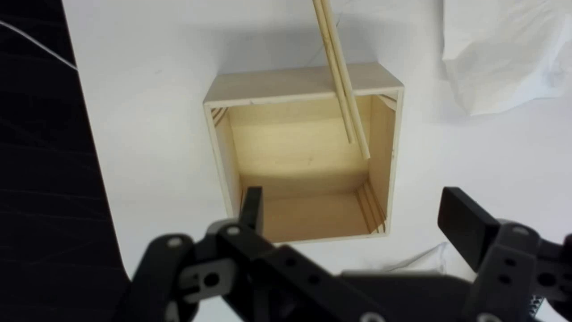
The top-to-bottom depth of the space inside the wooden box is 61 millimetres.
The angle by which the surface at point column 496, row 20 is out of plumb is 70°.
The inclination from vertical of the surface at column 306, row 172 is 89°.
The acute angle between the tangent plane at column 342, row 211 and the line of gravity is 1°.
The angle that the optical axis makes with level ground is 59°.
